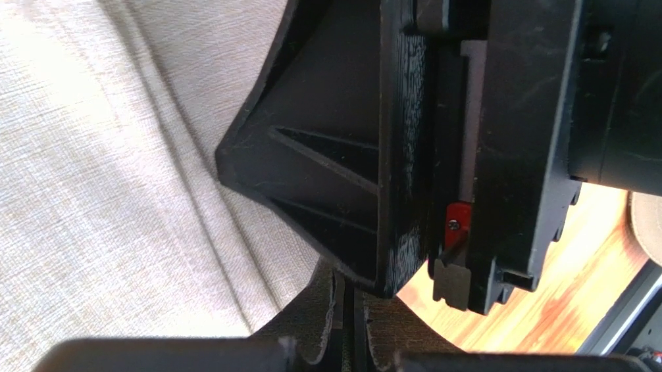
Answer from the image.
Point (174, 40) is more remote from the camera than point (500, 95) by 0.076 meters.
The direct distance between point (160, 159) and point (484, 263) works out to 0.109 meters.
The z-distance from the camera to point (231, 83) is 0.148 meters.
